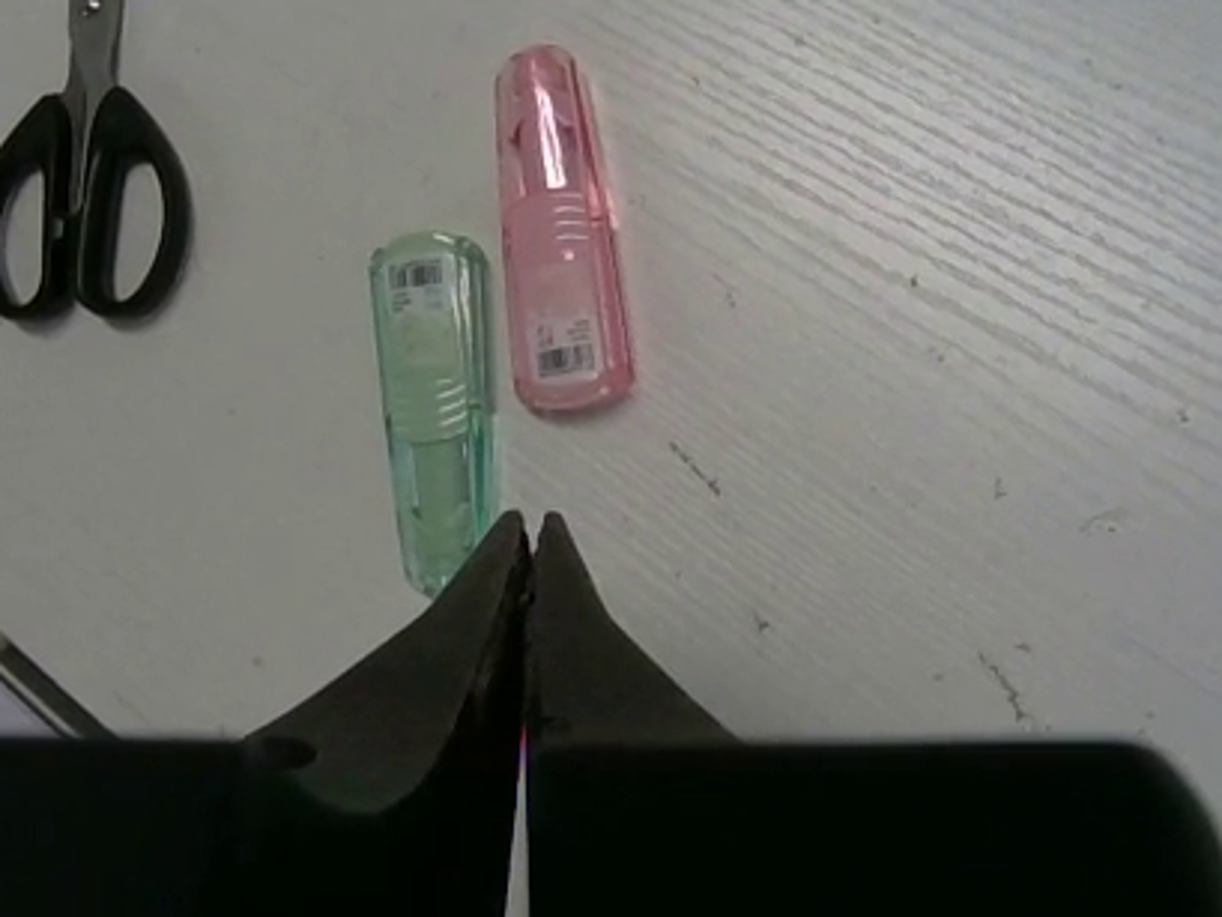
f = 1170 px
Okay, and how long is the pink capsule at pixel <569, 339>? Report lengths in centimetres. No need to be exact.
8 centimetres.

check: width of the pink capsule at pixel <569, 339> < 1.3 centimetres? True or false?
False.

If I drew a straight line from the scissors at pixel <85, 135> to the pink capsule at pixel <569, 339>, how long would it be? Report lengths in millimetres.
151 millimetres.

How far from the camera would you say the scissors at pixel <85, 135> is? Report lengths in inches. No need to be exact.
12 inches.

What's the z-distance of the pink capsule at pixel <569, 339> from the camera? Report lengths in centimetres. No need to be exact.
26 centimetres.

